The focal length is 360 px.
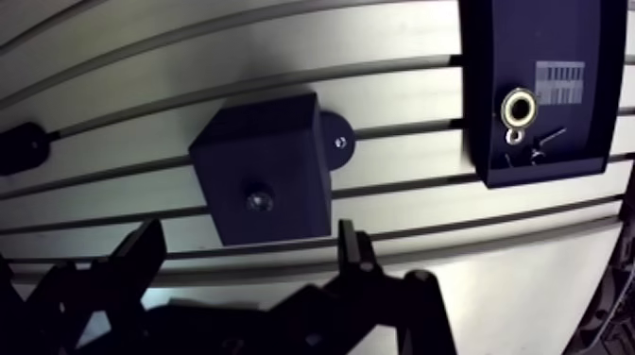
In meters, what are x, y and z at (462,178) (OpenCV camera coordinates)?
(0.127, -0.007, 0.292)

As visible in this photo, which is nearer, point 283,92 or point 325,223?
point 325,223

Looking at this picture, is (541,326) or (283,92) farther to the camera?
(541,326)

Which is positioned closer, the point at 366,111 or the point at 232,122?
the point at 232,122

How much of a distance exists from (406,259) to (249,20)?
24.7 cm

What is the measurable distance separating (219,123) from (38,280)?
380mm

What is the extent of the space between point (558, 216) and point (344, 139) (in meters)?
0.24

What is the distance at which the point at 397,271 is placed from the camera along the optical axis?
329 millimetres

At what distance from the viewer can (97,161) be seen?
288 millimetres

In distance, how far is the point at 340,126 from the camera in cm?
25.8

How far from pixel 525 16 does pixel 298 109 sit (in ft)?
0.59

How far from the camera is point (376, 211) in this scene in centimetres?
30.6

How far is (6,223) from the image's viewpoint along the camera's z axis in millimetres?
337

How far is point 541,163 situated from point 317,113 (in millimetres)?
184

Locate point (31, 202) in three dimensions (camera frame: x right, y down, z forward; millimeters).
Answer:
(-318, 17, 317)

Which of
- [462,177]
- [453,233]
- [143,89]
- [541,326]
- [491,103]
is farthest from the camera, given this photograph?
[541,326]

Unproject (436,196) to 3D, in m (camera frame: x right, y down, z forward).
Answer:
(0.104, 0.008, 0.297)

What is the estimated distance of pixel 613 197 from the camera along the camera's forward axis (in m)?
0.30

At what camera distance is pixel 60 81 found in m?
0.25

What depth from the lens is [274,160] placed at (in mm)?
206

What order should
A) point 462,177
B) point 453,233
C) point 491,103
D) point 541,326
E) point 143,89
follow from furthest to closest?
point 541,326
point 453,233
point 462,177
point 143,89
point 491,103

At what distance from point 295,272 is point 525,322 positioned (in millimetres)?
297

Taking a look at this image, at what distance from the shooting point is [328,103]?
0.849 feet
